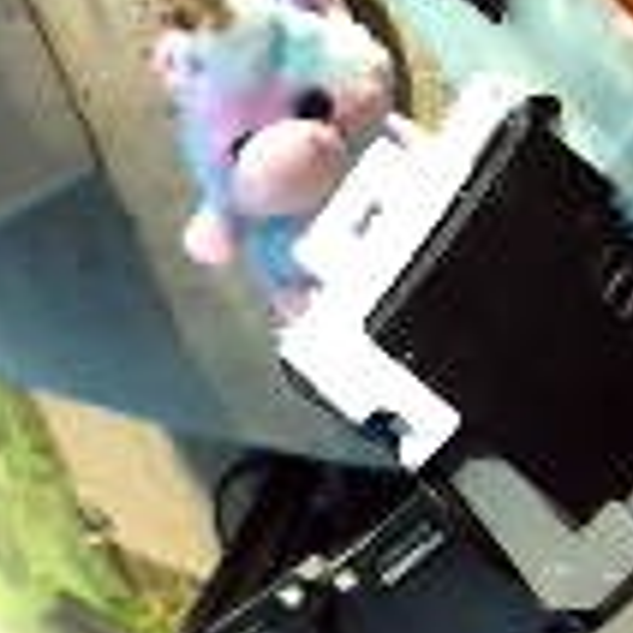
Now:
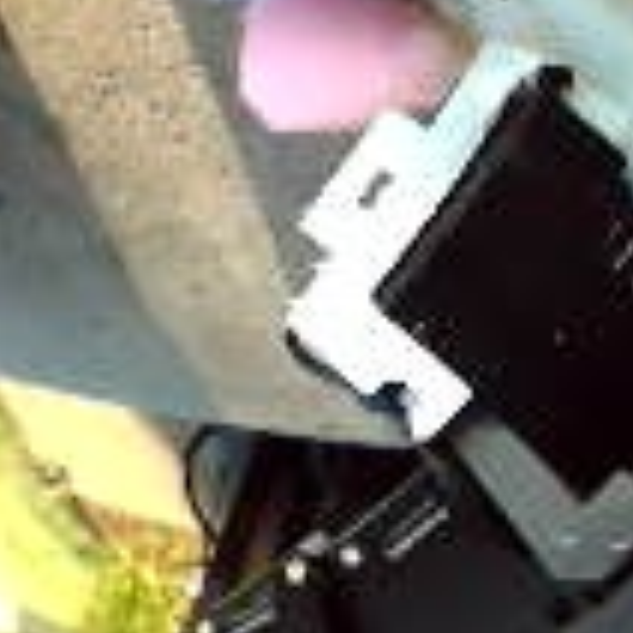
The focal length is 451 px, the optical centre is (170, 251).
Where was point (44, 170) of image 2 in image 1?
[121, 244]
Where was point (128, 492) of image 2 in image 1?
[165, 542]
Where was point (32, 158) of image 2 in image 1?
[113, 236]
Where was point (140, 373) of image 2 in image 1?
[177, 395]
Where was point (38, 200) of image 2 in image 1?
[115, 264]
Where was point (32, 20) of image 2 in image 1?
[118, 151]
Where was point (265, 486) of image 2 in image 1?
[269, 513]
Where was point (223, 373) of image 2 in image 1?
[237, 397]
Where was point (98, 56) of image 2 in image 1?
[159, 178]
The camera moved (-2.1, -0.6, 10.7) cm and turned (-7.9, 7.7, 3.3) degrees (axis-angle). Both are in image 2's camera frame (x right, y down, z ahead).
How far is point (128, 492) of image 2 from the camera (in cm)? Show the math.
Same point in image 1: (165, 542)
Lens distortion: too large to triangulate
Depth ≈ 170.4 cm
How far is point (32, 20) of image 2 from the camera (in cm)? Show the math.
Same point in image 1: (118, 151)
Lens distortion: too large to triangulate
Depth ≈ 17.4 cm
